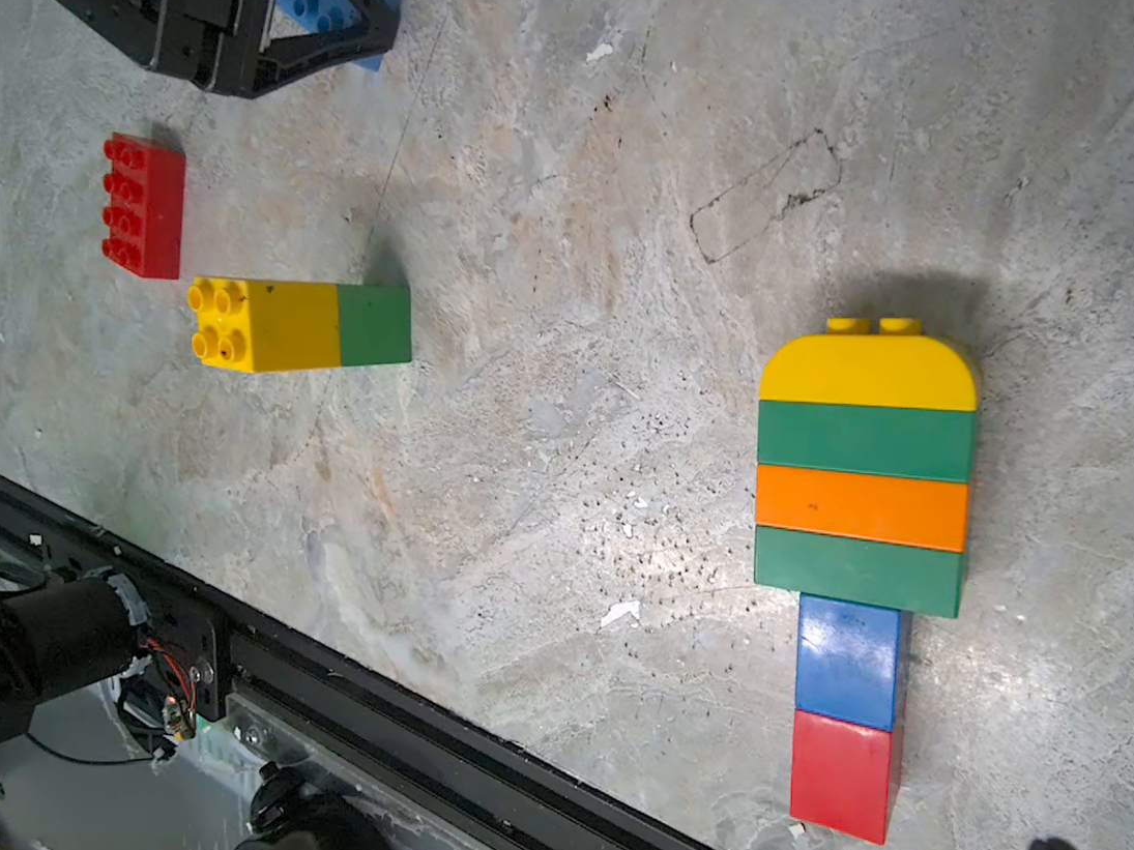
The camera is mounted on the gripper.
Please tell me the depth of the green brick at [896, 577] as seen from the camera.
A) 12.1 cm
B) 21.2 cm
Answer: B
Does the red lego brick at [143, 184] or the yellow brick at [267, 326] sit farther from the camera?
A) the red lego brick
B) the yellow brick
Answer: A
What's the minimum gripper opening that fits around the red lego brick at [143, 184]?
A) 4.2 cm
B) 2.8 cm
Answer: A
